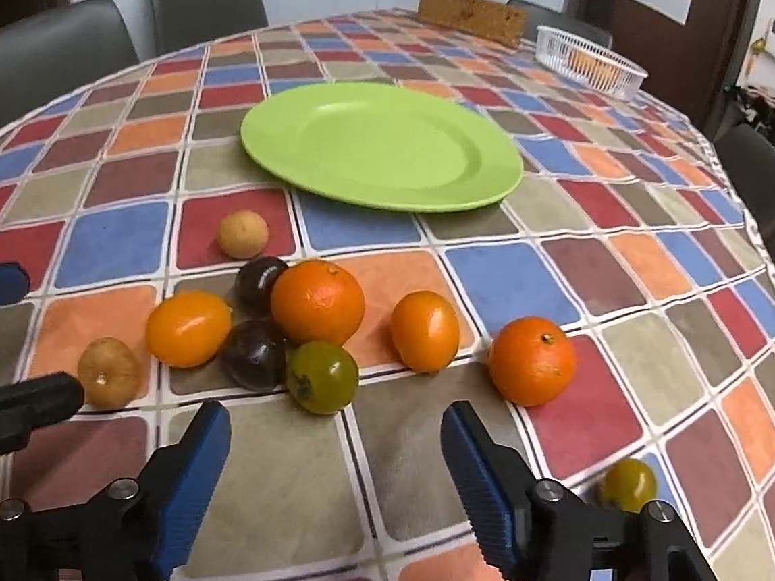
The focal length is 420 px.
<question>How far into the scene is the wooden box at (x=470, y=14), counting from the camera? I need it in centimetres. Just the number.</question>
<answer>76</answer>
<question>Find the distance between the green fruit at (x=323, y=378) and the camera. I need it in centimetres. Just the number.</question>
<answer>15</answer>
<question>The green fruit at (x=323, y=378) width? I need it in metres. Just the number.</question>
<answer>0.03</answer>
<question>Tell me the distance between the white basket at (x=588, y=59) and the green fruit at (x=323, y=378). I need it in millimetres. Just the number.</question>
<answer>798</answer>
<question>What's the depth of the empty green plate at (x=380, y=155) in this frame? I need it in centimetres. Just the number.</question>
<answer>30</answer>
